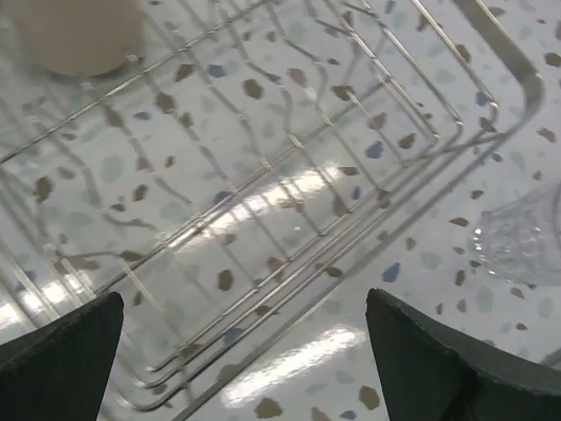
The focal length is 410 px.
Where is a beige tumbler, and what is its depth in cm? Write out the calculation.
Pixel: (76, 20)
Endpoints: (15, 24), (142, 24)
Span in the image = 142 - 15 = 127 px
True span ≈ 7.2 cm
Depth = focal length * true span / span in the image = 410 * 7.2 / 127 = 23.2 cm
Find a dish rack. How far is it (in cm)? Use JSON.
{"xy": [215, 181], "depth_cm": 31.8}
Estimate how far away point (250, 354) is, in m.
0.300
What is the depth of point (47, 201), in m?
0.294
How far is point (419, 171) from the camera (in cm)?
34.9
